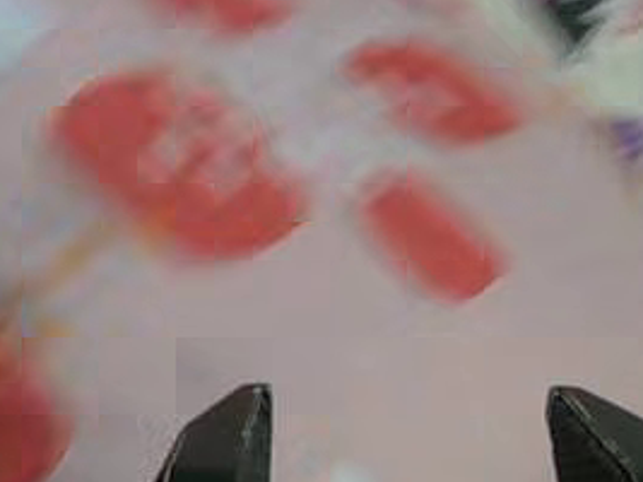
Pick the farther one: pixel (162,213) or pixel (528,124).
pixel (528,124)
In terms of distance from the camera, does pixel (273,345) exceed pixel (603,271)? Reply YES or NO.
NO
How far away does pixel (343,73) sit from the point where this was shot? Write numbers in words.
three hundred ninety millimetres
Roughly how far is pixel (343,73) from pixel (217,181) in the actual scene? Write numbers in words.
eighty-seven millimetres
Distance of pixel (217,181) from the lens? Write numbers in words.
three hundred thirty-one millimetres
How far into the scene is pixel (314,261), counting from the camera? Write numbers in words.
three hundred fourteen millimetres
